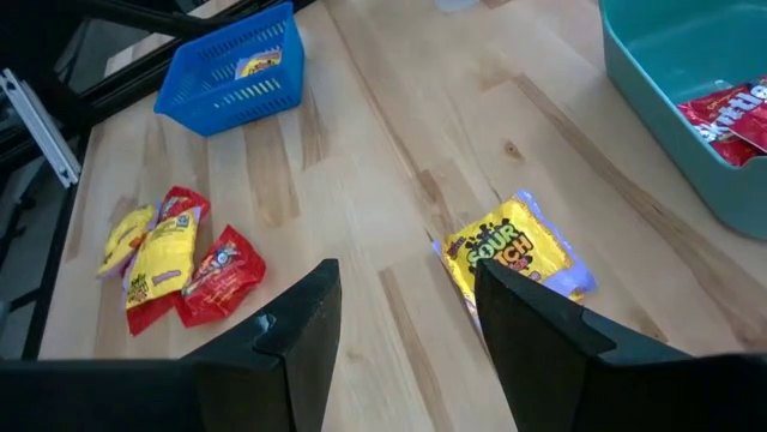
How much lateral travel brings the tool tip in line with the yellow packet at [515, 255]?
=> 68 mm to the right.
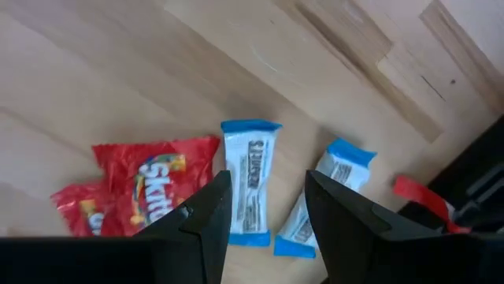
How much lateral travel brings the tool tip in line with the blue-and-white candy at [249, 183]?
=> 12 mm to the left.
